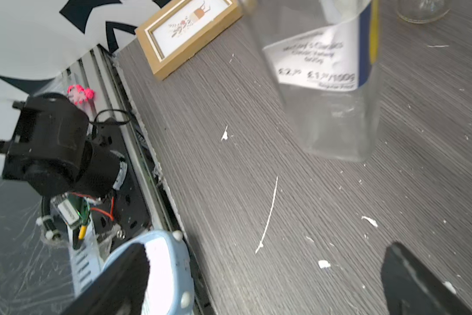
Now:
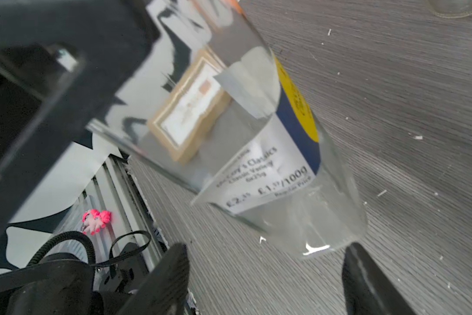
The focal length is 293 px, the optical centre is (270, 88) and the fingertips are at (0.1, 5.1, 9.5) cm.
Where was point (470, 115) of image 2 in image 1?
[392, 91]
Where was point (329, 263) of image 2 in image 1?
[271, 161]
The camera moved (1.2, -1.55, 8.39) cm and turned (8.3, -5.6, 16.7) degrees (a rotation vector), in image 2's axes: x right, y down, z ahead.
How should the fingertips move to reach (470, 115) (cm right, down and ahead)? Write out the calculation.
Match in image 1: (392, 91)
Lens distortion: small
Without the rotation = (392, 91) rotated by (-8.3, 5.6, -16.7) degrees = (429, 93)
Disparity in x = 429 - 470 = -41 px
Pixels from centre = 429 - 270 = 159 px
Depth = (focal length × move right - pixels from centre × move ahead) / disparity = (293 × 1.2 - 159 × 8.39) / (-41) = (351.6 - 1334.01) / (-41) = -982.41 / (-41) = 24.0 cm
Right of the camera = (x - centre x) × depth / focal length = (470 - 270) × 24.0 / 293 = 16.4 cm
Down from the camera = (y - centre y) × depth / focal length = (115 - 88) × 24.0 / 293 = 2.2 cm
From the fingertips = (right, down, depth) - fingertips = (16.4, 2.2, 24.0) - (0.1, 5.1, 9.5) = (16.3, -2.9, 14.5) cm
Is that point where the fingertips would close? no
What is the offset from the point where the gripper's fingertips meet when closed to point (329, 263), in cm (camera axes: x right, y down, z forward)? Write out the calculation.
Match in image 1: (271, 161)
Lens distortion: small, but non-square pixels can throw off triangulation
Estimated depth ≈ 25.2 cm
Right of the camera ≈ 5.1 cm
Down from the camera ≈ 14.1 cm
From the fingertips = (right, down, depth) - fingertips = (5.1, 14.1, 25.2) - (0.1, 5.1, 9.5) = (5.0, 9.0, 15.7) cm
Is that point where the fingertips would close? no
